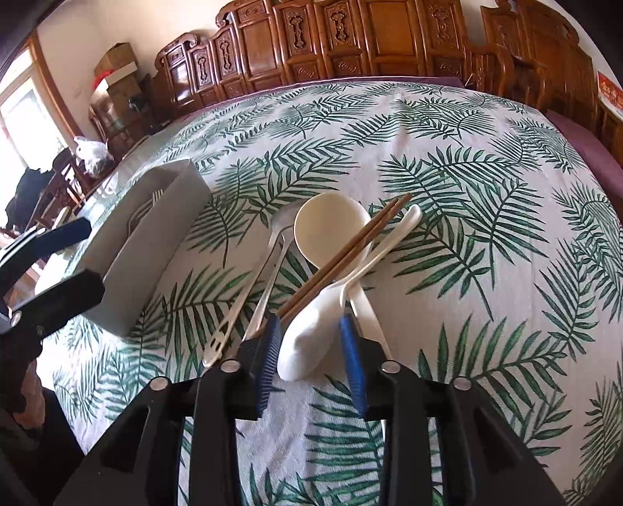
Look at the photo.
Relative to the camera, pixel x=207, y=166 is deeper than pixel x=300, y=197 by 10.7cm.
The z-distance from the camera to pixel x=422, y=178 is 19.7cm.
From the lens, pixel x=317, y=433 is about 10.8cm away.
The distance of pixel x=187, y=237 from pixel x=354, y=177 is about 18.3cm.
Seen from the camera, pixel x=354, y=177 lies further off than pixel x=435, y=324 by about 9.3cm.
